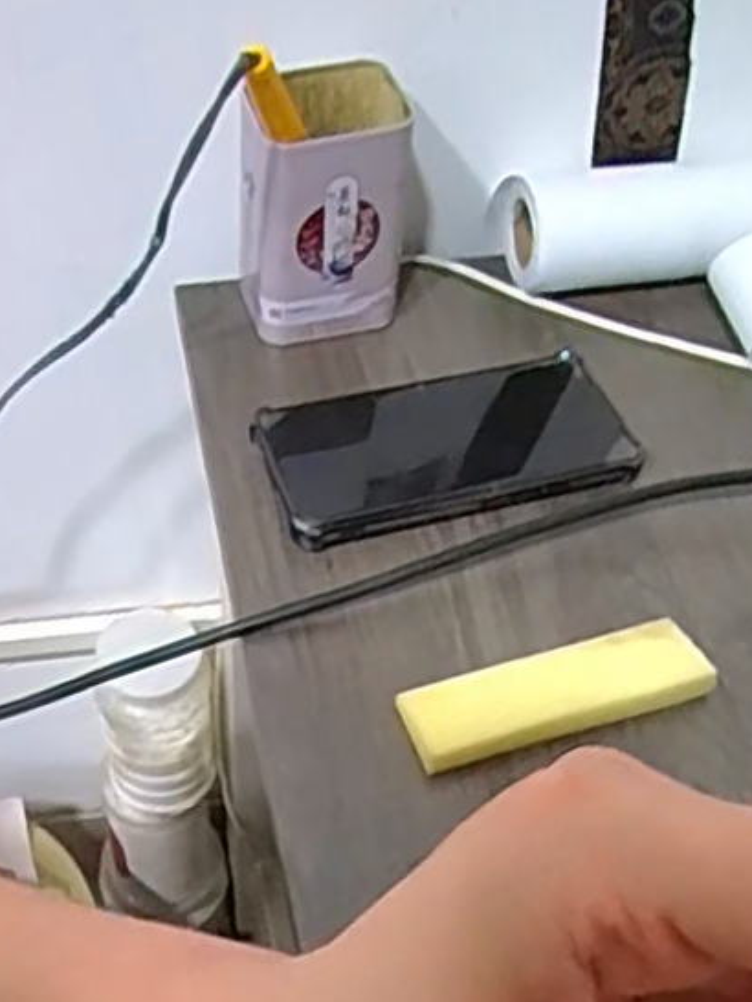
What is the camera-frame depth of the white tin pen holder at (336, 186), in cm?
58.5
